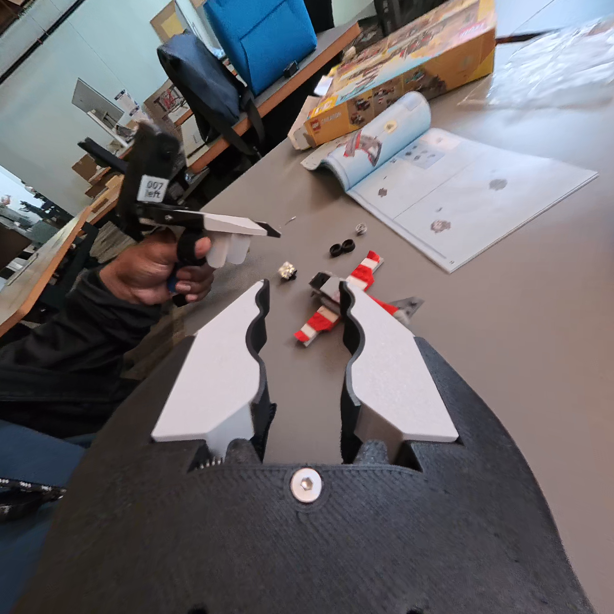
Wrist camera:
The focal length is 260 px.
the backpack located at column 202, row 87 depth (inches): 32.9
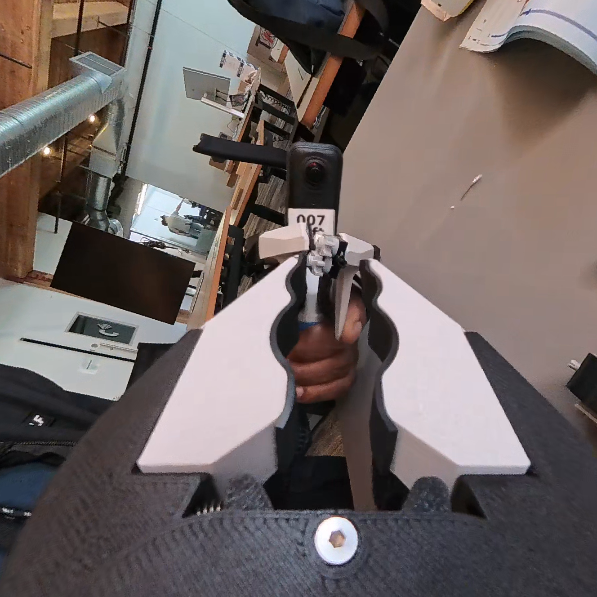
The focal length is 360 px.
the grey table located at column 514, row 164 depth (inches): 8.2
